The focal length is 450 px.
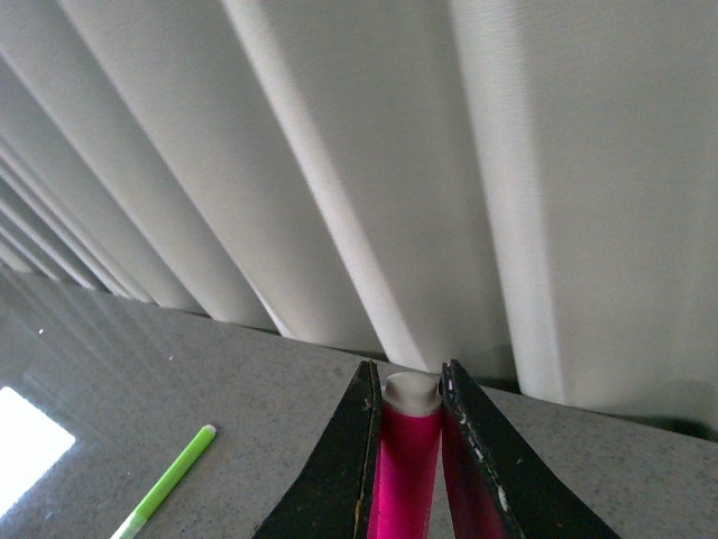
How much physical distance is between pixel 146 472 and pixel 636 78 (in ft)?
1.720

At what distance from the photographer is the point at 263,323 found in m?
0.600

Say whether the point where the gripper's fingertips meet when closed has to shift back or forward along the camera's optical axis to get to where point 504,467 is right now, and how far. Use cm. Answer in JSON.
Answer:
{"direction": "back", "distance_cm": 3.4}

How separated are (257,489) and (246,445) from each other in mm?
53

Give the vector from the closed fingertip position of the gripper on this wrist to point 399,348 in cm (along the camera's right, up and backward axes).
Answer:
(3.1, -4.9, -33.4)

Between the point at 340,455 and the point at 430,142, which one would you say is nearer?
the point at 340,455

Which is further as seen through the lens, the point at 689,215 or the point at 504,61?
the point at 689,215

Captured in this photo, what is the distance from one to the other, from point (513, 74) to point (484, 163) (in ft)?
0.181

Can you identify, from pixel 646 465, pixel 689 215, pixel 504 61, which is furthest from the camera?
pixel 646 465

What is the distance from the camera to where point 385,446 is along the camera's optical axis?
0.095 m

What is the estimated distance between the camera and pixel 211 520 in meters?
0.390

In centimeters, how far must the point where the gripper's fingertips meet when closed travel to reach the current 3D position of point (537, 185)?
17.6

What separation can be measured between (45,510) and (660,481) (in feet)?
1.879

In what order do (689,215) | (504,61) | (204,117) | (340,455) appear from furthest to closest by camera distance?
(204,117) > (689,215) > (504,61) > (340,455)

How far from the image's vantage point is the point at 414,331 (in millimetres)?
403

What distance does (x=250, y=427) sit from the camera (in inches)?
18.05

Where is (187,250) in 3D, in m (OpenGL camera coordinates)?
(-0.206, 0.029, -0.536)

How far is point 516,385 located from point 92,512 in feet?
1.434

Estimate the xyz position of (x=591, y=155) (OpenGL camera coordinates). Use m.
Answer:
(0.119, 0.061, -0.228)

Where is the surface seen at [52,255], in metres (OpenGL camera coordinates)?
(-0.565, 0.036, -0.813)

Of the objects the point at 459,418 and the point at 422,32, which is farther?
the point at 422,32

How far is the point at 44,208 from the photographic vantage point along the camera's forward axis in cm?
65.2

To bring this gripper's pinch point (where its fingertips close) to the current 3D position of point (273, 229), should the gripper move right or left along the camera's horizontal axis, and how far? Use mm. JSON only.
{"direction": "left", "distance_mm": 90}

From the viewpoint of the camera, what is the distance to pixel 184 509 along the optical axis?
0.409m

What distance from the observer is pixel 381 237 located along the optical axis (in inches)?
13.48

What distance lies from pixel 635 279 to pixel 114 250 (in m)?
0.629

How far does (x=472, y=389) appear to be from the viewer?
0.281 ft
